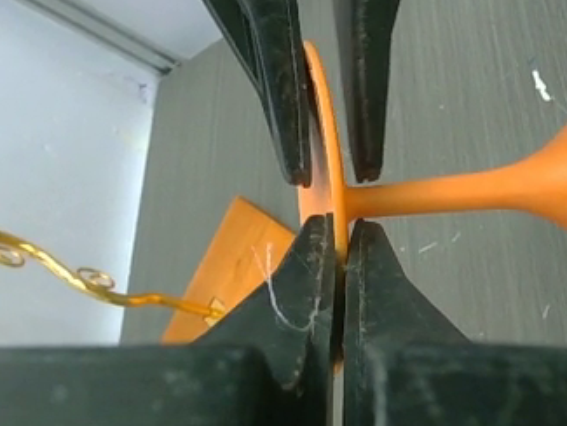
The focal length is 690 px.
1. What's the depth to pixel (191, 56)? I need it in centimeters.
roughly 101.6 cm
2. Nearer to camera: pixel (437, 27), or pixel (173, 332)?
pixel (437, 27)
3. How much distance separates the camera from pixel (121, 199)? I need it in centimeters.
roughly 91.1 cm
